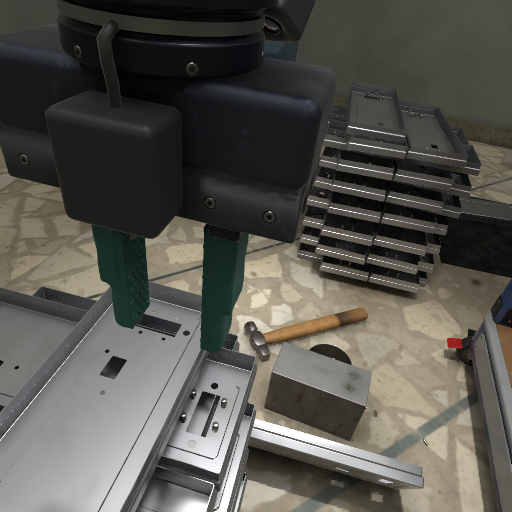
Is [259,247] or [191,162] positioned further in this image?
[259,247]

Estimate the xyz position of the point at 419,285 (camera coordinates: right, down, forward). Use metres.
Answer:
(0.452, 0.082, 1.126)

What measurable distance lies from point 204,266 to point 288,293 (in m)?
0.967

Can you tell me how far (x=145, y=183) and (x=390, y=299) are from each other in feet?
3.701

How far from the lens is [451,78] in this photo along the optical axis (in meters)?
2.184

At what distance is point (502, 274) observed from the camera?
51.27 inches

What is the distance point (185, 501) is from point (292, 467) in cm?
44.8

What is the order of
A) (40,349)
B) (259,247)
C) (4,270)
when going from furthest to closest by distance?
(259,247), (4,270), (40,349)

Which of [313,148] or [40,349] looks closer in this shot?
[313,148]

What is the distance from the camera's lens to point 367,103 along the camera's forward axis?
1.186m

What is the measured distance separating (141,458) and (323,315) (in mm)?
772

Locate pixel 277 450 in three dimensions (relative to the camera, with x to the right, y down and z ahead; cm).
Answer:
(3.8, 34.5, 72.2)

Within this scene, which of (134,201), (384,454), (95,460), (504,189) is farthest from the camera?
(504,189)

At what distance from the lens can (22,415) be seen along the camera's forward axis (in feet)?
1.221

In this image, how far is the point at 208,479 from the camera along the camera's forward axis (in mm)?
359

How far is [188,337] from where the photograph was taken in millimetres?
463

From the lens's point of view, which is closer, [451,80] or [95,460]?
[95,460]

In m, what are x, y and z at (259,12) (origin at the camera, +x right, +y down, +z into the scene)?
(0.001, -0.074, 0.124)

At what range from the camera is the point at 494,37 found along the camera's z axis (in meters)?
2.033

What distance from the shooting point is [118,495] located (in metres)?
0.328

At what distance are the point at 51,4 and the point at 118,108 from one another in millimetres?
2066

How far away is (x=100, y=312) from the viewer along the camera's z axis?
47.3 centimetres

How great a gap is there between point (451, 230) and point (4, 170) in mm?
1651
